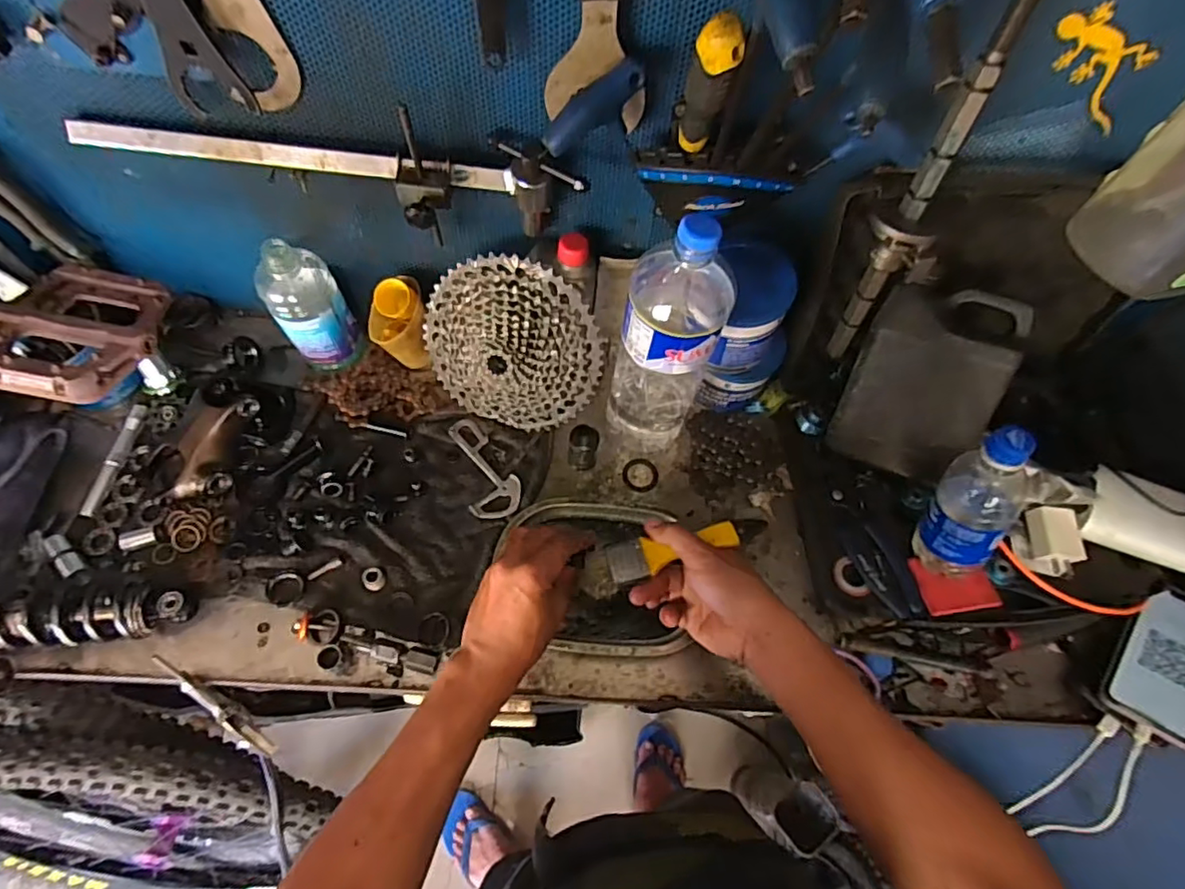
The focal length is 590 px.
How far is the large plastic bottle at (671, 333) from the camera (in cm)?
56.0
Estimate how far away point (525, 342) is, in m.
0.595
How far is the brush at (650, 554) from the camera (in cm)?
51.3
